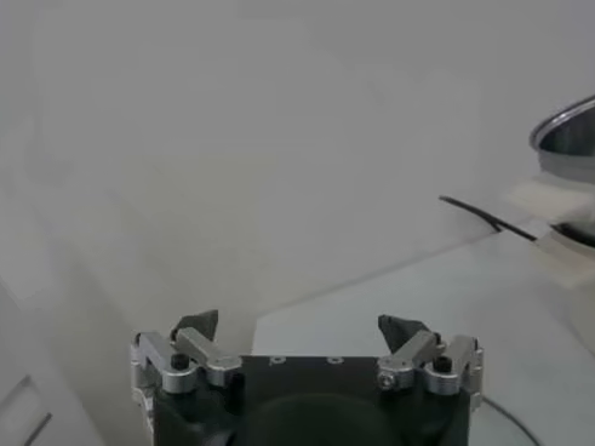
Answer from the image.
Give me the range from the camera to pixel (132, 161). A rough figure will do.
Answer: About 25 inches
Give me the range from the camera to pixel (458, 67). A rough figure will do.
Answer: About 24 inches
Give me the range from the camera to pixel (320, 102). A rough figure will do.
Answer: About 25 inches
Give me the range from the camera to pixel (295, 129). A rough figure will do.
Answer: About 25 inches
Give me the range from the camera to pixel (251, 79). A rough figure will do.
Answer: About 24 inches
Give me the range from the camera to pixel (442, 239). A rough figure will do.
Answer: About 28 inches
